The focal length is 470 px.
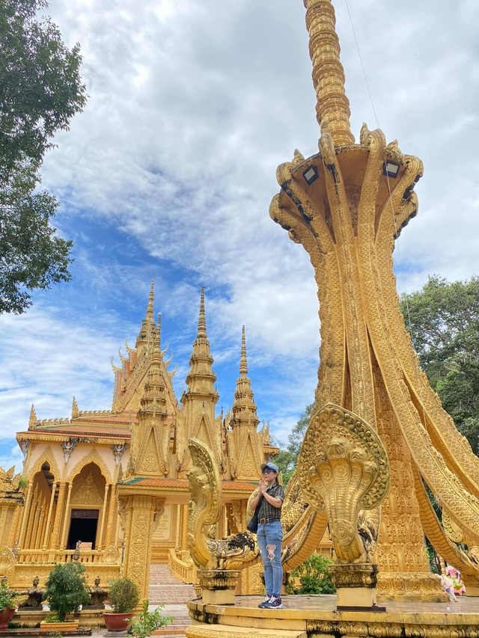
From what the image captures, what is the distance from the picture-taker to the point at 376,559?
5.44 meters

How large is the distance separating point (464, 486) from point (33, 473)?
21814mm

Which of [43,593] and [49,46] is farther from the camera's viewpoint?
[43,593]

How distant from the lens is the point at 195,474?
4.49m

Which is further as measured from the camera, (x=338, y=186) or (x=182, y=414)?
(x=182, y=414)

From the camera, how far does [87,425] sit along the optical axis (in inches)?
971

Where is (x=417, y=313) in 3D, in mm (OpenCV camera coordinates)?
(7486, -221, 19594)

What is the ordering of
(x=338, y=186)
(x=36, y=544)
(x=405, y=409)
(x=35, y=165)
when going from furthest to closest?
(x=36, y=544)
(x=35, y=165)
(x=338, y=186)
(x=405, y=409)

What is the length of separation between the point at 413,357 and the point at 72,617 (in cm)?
984

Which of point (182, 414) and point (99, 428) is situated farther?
point (99, 428)

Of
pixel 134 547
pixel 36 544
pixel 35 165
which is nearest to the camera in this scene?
pixel 35 165

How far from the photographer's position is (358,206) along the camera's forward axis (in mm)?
7113

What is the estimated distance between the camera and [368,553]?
350 cm

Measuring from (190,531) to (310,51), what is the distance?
28.3ft

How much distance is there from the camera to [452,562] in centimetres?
537

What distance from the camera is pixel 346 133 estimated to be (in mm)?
7777

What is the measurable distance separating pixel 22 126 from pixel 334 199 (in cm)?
557

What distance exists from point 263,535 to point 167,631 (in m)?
7.70

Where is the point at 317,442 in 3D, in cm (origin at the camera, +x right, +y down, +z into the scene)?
(63, 100, 378)

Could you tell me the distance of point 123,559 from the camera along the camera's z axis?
11234mm

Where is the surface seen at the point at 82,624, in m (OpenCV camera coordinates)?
(-3.56, 6.95, 10.56)

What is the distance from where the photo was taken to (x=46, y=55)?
7898mm

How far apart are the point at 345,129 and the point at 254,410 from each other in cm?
1273
